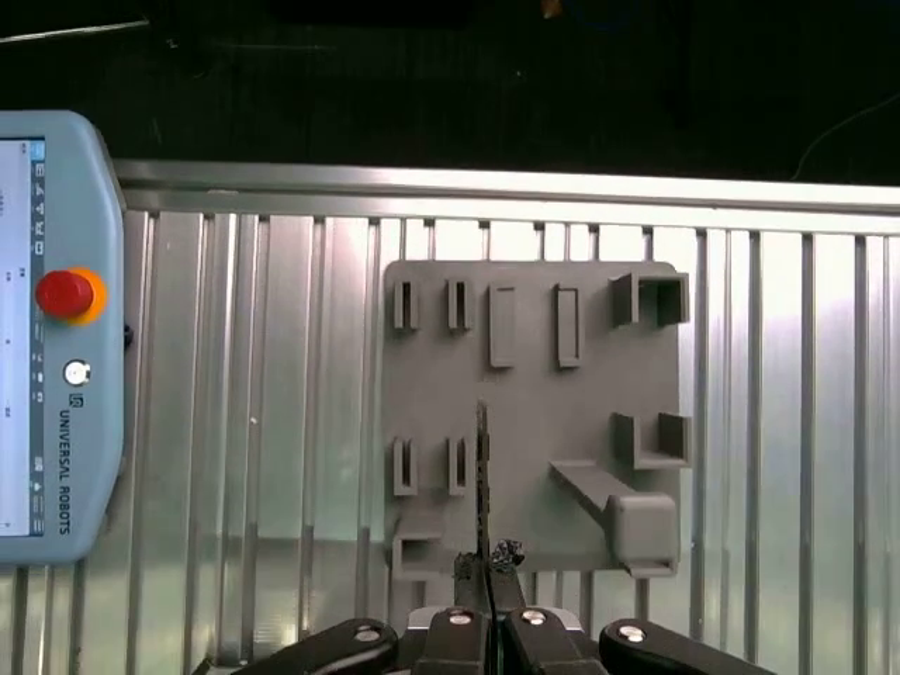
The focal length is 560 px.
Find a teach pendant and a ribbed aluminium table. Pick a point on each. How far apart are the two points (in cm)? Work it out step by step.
Teach pendant: at (58, 339), depth ≈ 35.6 cm
Ribbed aluminium table: at (817, 422), depth ≈ 40.1 cm
Offset in the image plane ≈ 52.3 cm
Depth offset = 40.1 - 35.6 = 4.5 cm
Straight-line distance = sqrt(offset in the image plane^2 + depth offset^2) = sqrt(52.3^2 + 4.5^2) = 52.5 cm
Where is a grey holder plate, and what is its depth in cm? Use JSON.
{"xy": [533, 407], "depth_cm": 39.1}
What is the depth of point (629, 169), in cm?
121.9
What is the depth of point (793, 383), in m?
0.402
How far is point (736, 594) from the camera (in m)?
0.396
